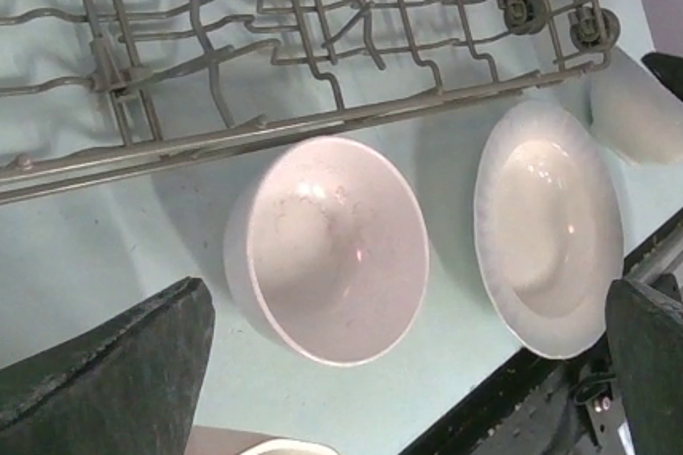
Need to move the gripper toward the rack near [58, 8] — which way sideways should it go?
Left.

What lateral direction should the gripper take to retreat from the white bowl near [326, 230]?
Right.

